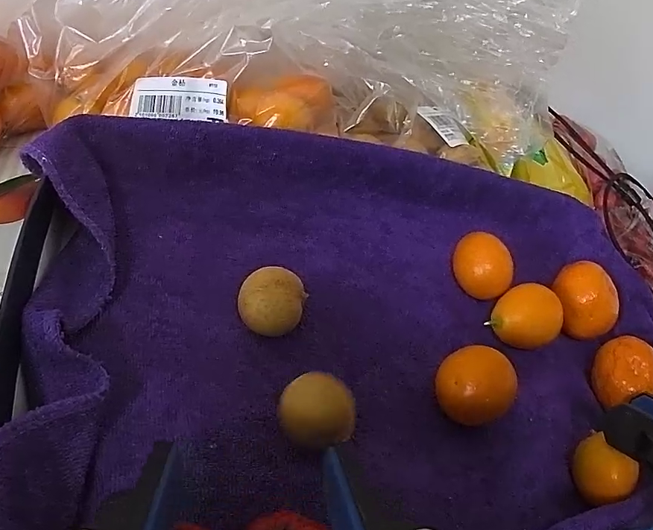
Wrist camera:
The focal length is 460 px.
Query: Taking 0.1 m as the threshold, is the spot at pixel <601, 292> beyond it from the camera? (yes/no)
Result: Yes
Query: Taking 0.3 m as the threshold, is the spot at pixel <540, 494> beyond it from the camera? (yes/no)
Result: No
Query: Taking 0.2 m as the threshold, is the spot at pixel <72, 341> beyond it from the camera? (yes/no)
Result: No
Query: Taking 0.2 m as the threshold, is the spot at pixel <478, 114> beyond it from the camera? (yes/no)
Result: Yes
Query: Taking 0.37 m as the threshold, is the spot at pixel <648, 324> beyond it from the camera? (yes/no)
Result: No
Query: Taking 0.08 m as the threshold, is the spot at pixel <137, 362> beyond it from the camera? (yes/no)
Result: Yes
